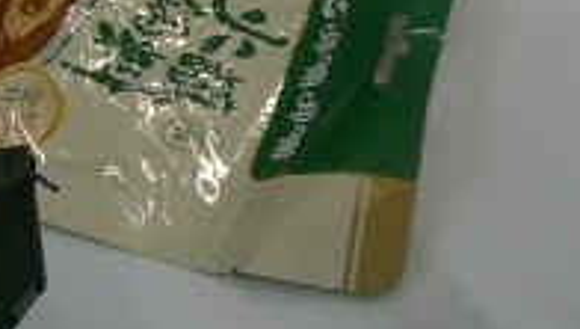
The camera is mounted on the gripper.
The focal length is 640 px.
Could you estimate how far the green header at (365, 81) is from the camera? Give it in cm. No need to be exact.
Roughly 16 cm.
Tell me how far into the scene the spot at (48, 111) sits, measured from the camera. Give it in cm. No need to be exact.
Roughly 18 cm.
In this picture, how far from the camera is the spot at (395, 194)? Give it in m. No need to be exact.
Roughly 0.15 m.
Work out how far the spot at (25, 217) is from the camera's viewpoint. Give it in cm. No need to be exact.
Roughly 8 cm.
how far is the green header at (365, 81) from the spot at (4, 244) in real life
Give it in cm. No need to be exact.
Roughly 11 cm.
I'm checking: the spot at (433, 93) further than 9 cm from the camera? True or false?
True.
